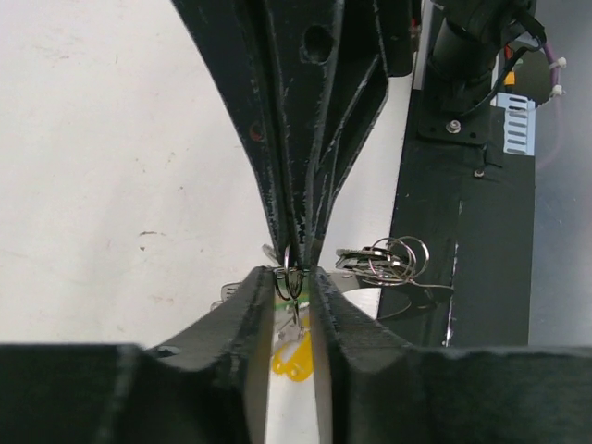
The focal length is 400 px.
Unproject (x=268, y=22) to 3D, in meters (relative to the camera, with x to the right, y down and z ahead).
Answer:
(-0.007, -0.050, 0.100)

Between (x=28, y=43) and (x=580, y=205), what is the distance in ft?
2.116

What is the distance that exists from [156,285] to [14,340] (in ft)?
0.468

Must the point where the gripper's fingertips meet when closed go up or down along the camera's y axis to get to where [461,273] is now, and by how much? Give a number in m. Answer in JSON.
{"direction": "down", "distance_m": 0.026}

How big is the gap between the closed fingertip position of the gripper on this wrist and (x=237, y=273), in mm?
235

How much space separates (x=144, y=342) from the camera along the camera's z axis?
362mm

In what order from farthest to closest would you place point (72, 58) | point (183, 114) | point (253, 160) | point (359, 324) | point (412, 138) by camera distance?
point (72, 58)
point (183, 114)
point (412, 138)
point (253, 160)
point (359, 324)

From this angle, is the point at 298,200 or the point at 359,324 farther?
the point at 298,200

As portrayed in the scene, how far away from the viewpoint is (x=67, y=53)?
1.583 ft

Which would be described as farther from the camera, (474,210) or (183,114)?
(183,114)

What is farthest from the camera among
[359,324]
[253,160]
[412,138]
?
[412,138]

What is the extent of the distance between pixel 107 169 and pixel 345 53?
364 mm

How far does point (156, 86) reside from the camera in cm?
45.6

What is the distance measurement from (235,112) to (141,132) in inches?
14.05

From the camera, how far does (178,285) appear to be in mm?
377

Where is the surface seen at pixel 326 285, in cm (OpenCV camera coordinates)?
(0.9, 1.9, 12.1)

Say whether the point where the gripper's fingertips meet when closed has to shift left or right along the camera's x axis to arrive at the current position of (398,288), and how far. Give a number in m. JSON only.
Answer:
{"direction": "right", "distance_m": 0.094}

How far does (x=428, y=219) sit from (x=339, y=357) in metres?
0.331

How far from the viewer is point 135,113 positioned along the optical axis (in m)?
0.445

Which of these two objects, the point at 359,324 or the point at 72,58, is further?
the point at 72,58

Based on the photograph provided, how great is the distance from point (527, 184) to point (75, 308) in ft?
1.466

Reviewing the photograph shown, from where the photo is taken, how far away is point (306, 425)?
12.98 inches

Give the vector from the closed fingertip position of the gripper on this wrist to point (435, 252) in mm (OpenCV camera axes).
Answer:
(130, 9, 219)

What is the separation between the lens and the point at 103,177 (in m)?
0.421

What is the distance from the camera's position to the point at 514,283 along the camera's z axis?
0.353 m

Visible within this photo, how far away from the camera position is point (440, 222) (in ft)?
1.237

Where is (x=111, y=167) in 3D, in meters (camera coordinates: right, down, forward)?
(-0.196, -0.057, 0.425)
